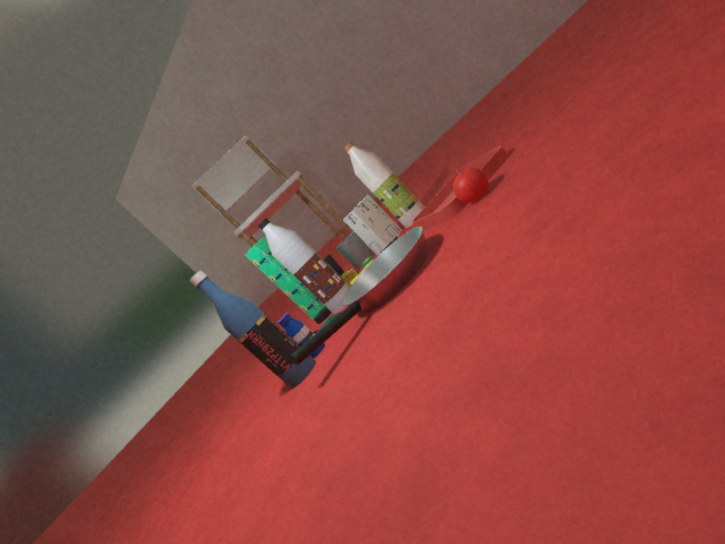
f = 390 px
the surface at (331, 280) vs the surface at (352, 263) nearer:
the surface at (331, 280)
the pan at (369, 281) vs the mug at (355, 251) closest:
the pan
depth of the bottle at (306, 265):
1020 millimetres
depth separation the surface at (656, 363) to the surface at (545, 98):
901 millimetres
